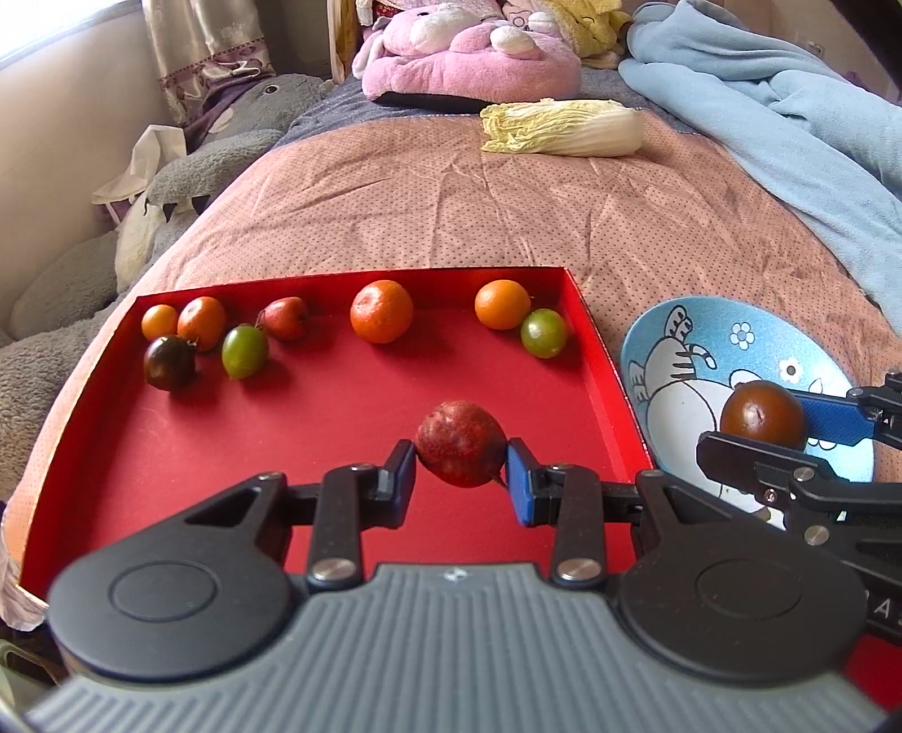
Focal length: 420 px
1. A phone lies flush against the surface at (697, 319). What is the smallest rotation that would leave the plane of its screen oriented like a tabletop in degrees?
Roughly 40 degrees
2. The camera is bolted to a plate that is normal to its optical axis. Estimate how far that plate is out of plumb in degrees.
Roughly 54 degrees
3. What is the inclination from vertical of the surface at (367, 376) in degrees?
Roughly 87 degrees
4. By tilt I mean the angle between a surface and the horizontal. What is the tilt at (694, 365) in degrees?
Roughly 2 degrees
